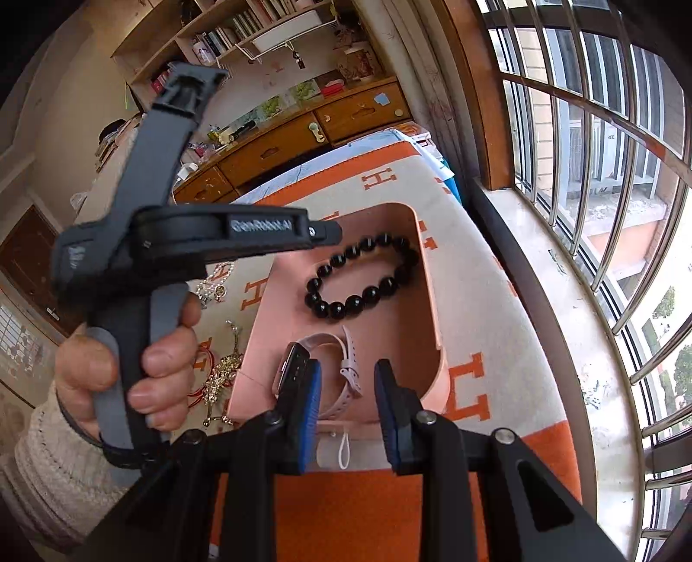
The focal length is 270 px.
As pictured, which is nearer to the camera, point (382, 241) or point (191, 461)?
point (191, 461)

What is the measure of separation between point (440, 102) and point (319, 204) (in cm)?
77.8

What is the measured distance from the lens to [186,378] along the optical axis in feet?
0.367

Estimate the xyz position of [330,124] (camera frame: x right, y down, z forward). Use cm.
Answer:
(-6.3, -66.8, 86.3)

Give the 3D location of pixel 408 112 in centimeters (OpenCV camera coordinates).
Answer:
(23.3, -70.1, 80.3)

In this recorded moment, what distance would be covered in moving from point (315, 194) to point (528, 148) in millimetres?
711

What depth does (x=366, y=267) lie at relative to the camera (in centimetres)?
24.0

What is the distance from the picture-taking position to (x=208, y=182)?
3.406 feet

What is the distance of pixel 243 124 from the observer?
1.261 m

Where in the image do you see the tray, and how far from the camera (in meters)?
[426, 277], 0.149 meters

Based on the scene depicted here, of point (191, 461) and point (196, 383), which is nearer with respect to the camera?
point (191, 461)

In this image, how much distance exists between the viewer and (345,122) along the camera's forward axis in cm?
85.2

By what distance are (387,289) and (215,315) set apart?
224mm

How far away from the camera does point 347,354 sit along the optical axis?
0.175 meters

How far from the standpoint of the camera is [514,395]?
128 millimetres

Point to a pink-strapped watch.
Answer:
(329, 363)

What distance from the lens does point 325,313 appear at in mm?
218

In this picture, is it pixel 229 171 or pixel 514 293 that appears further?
pixel 229 171

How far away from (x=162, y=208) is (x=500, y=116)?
866mm
